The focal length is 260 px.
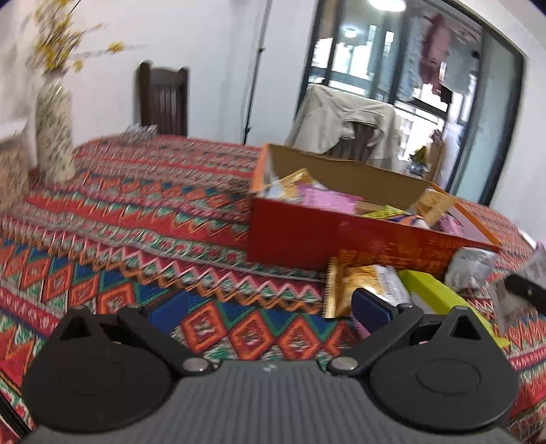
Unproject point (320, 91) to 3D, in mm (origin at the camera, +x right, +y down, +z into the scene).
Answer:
(233, -633, 1059)

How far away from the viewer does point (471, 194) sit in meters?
2.147

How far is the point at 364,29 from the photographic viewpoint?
1.521m

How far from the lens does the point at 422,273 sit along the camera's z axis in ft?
0.751

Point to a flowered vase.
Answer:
(54, 133)

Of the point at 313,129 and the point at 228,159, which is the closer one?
the point at 228,159

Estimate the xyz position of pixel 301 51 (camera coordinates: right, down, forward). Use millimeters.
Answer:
(229, -1298, 1554)

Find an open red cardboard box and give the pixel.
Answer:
[341, 235]

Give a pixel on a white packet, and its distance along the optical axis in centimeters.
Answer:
(471, 266), 23.0 centimeters

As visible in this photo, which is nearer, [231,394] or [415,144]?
[231,394]

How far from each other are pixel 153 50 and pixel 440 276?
1008mm

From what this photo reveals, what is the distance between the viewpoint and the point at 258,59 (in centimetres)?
141.2

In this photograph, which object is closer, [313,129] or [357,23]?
[313,129]

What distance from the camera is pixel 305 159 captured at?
16.42 inches

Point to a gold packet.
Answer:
(361, 283)

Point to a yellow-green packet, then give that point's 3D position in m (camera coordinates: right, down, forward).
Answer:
(433, 294), at (0.142, 0.059, 0.185)

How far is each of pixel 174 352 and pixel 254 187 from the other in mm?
177

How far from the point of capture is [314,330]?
187mm

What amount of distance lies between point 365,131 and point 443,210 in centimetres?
95.4

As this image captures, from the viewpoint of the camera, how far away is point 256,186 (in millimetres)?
229

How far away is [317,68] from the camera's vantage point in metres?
1.700

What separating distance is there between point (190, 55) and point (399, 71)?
1633 millimetres
